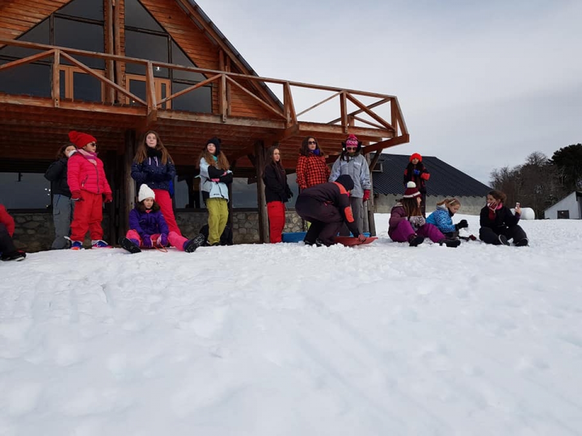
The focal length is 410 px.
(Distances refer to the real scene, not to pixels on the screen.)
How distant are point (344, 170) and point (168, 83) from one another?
5.68 meters

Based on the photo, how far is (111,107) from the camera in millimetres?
6941

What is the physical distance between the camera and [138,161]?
20.3ft

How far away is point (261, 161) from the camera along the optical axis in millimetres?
9164

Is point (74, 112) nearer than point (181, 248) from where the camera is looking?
No

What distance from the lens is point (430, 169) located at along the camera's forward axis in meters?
30.6

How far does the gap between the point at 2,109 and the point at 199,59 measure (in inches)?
198

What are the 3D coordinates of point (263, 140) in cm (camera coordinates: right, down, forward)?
(-62, -174, 915)

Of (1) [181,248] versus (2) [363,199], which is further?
(2) [363,199]

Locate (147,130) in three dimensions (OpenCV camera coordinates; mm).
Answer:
(-2627, -1614, 7484)

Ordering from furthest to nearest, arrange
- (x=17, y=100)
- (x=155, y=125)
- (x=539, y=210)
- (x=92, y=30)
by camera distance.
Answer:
(x=539, y=210) → (x=92, y=30) → (x=155, y=125) → (x=17, y=100)

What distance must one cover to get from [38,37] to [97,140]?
2.65 m

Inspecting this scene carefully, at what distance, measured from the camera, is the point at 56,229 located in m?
6.27

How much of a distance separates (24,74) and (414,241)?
876 cm

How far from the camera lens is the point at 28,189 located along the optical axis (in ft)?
31.2

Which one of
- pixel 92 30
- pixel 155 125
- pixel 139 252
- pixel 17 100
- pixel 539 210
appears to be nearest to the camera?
pixel 139 252

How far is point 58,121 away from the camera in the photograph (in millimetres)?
7211

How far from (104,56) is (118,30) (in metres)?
2.89

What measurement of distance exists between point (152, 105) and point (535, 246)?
6.46 metres

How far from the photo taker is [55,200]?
628 cm

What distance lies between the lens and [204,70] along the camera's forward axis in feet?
25.3

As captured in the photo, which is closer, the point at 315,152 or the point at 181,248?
the point at 181,248

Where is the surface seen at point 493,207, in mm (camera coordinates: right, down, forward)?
(3255, -175, 6547)
